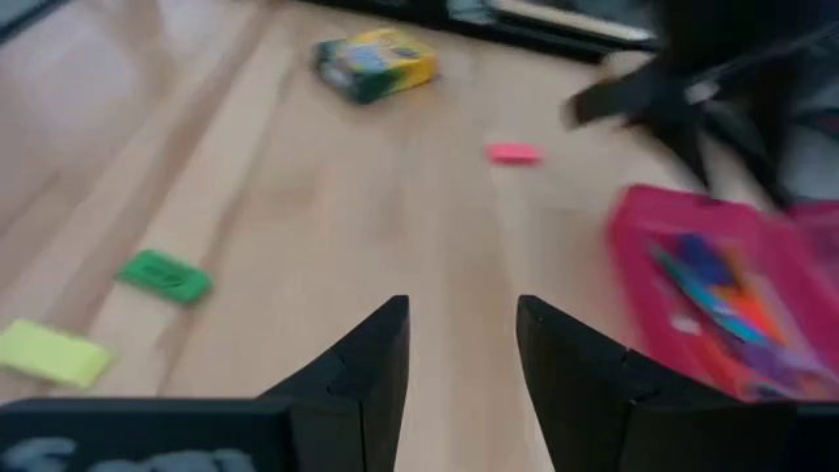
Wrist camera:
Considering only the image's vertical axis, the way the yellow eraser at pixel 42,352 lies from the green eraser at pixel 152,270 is down.
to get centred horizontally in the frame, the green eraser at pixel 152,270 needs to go right.
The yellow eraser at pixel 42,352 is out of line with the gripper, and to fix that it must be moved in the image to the right.
